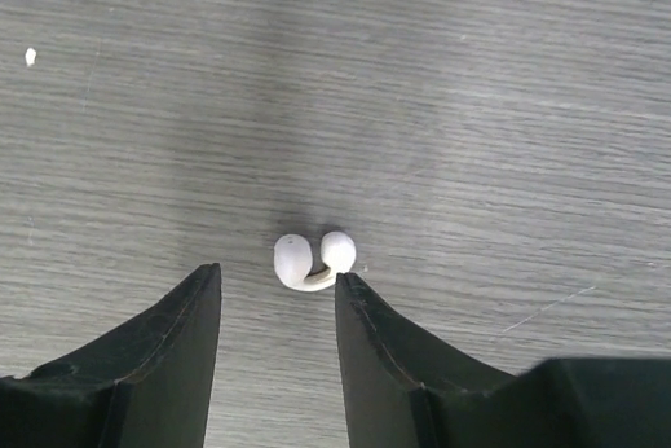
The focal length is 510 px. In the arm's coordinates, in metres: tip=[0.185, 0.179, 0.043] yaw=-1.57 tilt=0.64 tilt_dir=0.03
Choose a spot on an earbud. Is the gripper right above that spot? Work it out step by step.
Earbud: pixel (292, 251)
Where the gripper would land: (278, 259)
Error right in the image ≈ 0.005 m
Error up in the image ≈ 0.003 m
Image right, in the arm's axes = (cos(yaw), sin(yaw)) = (cos(-1.57), sin(-1.57)) = (0.001, -1.000)
Image up, in the arm's axes = (-sin(yaw), cos(yaw)) = (1.000, 0.001)
Move = error right * image right + error up * image up = 0.005 * (0.001, -1.000) + 0.003 * (1.000, 0.001) = (0.003, -0.005) m
Goal = tip + move = (0.185, 0.179) + (0.003, -0.005) = (0.188, 0.174) m
Length of the move = sqrt(0.003^2 + (-0.005)^2) = 0.006 m
Lined up (within 0.02 m)? 0.006 < 0.02, so yes
